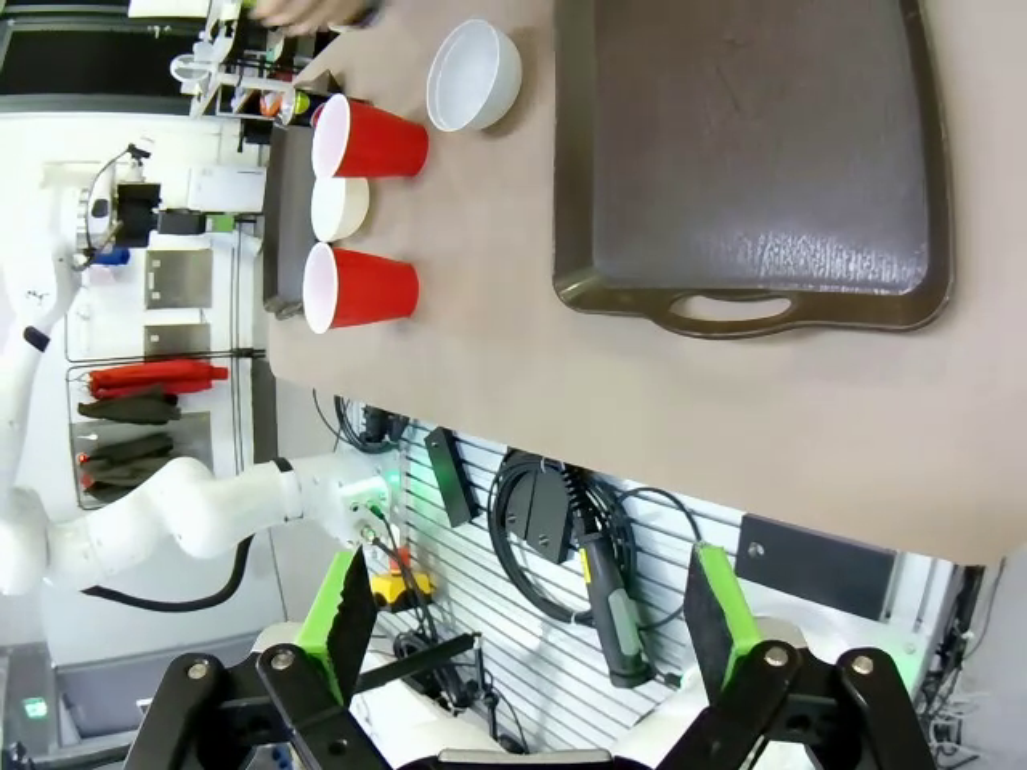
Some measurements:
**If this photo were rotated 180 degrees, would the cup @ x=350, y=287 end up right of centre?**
Yes.

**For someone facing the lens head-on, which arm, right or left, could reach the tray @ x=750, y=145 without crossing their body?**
Left.

